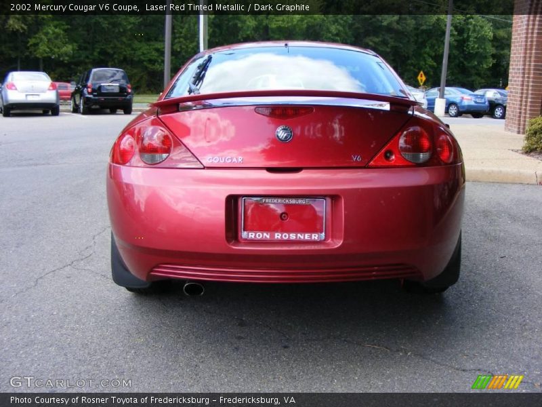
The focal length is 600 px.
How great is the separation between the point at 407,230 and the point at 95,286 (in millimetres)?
2091

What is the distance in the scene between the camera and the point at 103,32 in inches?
1967

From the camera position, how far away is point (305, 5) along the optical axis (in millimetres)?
52594

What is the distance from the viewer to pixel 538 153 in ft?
30.3

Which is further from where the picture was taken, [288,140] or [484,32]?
[484,32]

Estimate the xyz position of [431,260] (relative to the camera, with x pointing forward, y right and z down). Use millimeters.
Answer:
(2904, 783, 275)

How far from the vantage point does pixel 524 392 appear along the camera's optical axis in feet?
8.38

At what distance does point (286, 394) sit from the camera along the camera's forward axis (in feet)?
8.34

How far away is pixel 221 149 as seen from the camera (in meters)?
2.79

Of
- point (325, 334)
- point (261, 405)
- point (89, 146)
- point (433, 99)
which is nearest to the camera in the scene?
point (261, 405)

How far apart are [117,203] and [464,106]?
2868 centimetres

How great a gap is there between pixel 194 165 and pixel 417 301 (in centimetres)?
167

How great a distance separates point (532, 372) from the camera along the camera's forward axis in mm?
2721

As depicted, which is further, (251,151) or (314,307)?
(314,307)

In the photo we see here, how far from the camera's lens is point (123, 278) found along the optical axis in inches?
131

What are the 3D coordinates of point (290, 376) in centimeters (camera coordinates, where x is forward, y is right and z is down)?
(269, 9, 78)

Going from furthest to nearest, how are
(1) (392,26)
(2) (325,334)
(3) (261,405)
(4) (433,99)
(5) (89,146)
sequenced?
(1) (392,26) → (4) (433,99) → (5) (89,146) → (2) (325,334) → (3) (261,405)

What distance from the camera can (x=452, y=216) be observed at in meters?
2.96

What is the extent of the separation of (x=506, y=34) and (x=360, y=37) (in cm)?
1743

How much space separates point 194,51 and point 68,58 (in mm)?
11603

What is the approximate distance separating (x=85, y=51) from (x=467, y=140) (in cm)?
4366

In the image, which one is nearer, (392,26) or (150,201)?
(150,201)

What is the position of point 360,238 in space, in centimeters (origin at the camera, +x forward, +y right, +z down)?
(270, 41, 16)
